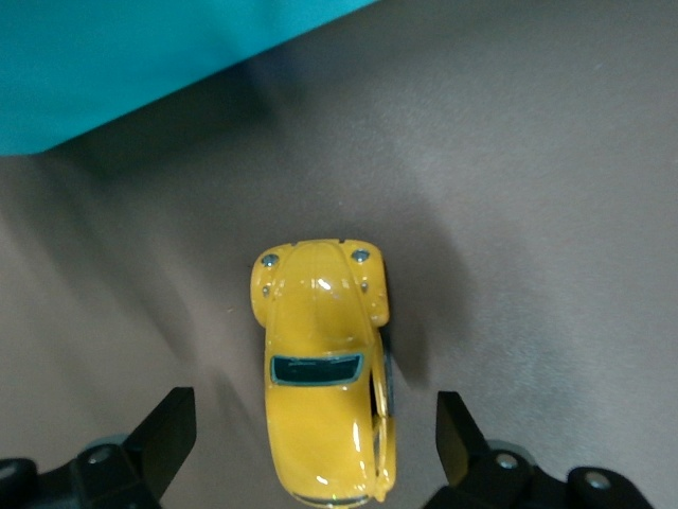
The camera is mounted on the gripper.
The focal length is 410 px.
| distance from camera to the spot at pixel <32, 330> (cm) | 17 |
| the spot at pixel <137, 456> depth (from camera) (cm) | 11 |
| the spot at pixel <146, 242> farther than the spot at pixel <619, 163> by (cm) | 2 |
